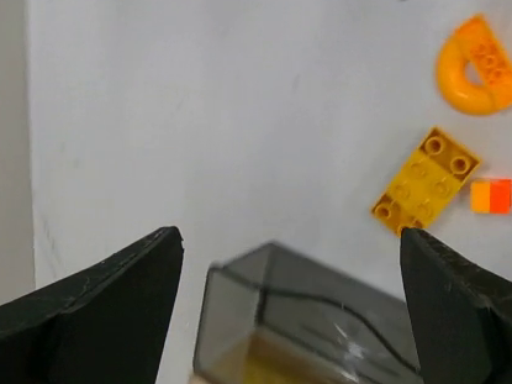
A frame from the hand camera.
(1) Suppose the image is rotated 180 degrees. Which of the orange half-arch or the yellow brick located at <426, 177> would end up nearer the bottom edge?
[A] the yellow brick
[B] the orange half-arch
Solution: B
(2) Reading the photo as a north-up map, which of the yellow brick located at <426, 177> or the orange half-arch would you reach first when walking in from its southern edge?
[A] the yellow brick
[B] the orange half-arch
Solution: A
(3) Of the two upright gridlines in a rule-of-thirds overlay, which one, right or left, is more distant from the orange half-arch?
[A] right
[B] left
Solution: B
